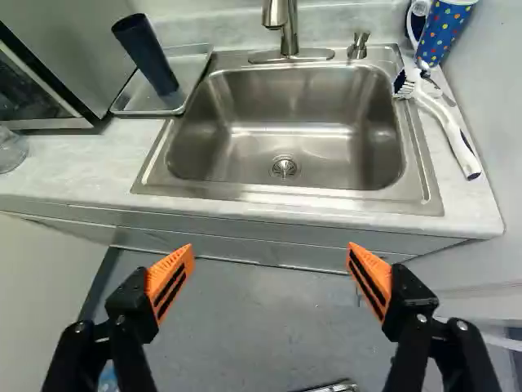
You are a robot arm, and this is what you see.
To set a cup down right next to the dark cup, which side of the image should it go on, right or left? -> left
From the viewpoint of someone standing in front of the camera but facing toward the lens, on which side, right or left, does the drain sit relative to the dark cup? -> left
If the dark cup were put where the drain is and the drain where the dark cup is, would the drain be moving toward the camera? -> yes
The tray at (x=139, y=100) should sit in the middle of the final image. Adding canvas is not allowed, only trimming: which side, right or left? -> right
